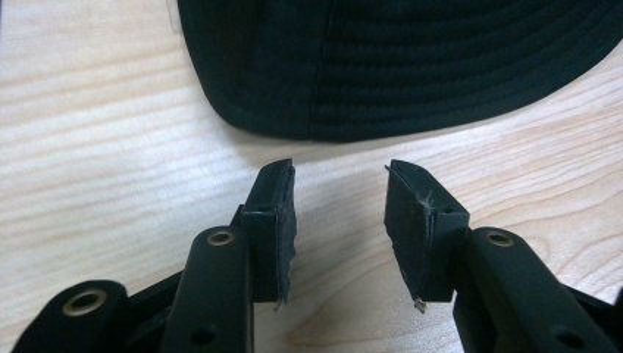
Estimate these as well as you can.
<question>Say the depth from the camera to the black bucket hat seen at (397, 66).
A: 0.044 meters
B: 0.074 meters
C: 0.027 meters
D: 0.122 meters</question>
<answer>D</answer>
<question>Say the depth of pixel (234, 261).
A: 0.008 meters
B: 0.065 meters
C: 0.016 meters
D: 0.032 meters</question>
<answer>B</answer>
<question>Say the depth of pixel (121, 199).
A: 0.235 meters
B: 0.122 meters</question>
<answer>B</answer>
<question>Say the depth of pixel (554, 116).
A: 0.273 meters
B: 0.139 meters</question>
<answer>B</answer>
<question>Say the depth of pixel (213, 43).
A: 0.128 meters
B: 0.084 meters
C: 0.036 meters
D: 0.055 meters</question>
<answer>A</answer>
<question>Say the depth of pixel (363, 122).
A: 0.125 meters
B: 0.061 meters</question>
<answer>A</answer>
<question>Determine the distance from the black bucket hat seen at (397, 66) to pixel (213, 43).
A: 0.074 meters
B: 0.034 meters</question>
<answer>A</answer>
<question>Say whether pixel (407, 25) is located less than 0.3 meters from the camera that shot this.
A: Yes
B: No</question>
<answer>A</answer>
